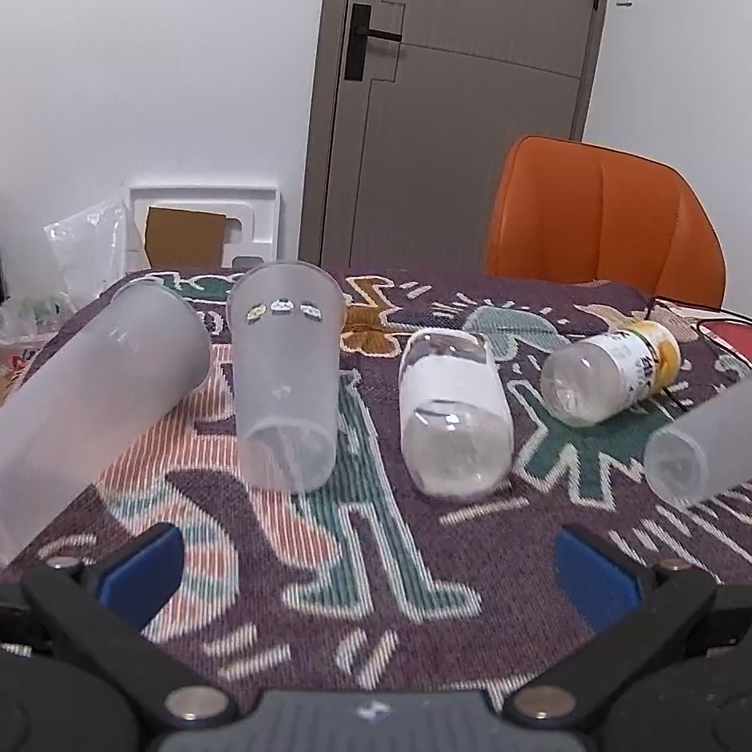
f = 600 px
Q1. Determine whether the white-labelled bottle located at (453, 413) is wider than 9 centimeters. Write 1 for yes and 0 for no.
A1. 0

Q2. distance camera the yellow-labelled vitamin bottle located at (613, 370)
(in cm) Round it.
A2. approx. 41 centimeters

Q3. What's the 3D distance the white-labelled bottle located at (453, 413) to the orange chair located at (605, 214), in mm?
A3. approx. 777 millimeters

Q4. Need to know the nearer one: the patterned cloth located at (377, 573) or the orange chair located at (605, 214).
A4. the patterned cloth

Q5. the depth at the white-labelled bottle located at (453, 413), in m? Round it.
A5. approx. 0.33 meters

